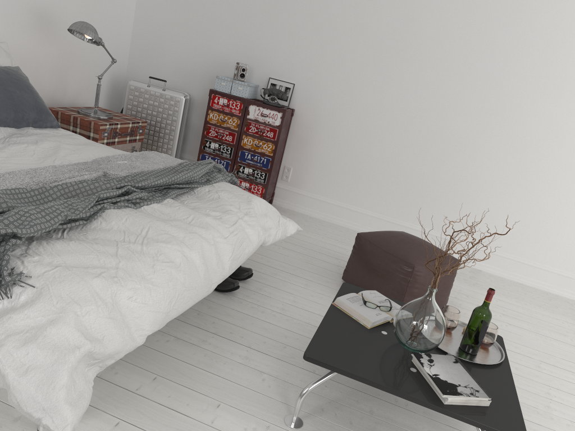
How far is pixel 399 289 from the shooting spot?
3.04 meters

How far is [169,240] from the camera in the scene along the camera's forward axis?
2.07 metres

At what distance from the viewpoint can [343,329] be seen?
2.12 m

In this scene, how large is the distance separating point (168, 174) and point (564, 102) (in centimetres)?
319

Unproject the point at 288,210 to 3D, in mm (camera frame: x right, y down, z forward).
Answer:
(8, -46, 4777)

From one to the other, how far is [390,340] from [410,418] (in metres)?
0.36

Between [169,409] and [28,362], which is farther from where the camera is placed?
[169,409]

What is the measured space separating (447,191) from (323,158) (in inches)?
45.2

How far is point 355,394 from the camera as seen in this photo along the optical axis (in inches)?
88.0

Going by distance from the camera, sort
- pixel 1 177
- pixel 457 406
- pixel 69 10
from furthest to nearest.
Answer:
pixel 69 10, pixel 1 177, pixel 457 406

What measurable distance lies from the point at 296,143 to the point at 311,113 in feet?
1.02

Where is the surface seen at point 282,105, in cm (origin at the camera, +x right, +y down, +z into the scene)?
(-5, -99, 451)

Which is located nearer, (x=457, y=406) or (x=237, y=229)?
(x=457, y=406)

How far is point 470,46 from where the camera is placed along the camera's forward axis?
4093 mm

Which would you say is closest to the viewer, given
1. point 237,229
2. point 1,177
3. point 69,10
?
point 1,177

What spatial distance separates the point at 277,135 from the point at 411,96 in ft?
3.99

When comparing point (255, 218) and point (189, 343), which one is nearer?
point (189, 343)

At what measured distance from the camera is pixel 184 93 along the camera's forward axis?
4.72 meters

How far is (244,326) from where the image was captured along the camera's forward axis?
256 centimetres

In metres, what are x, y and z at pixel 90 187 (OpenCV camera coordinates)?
(-0.88, -0.13, 2.21)

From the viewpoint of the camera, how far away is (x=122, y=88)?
5.08m

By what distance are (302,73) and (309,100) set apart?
0.81ft

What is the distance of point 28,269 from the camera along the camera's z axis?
1550mm
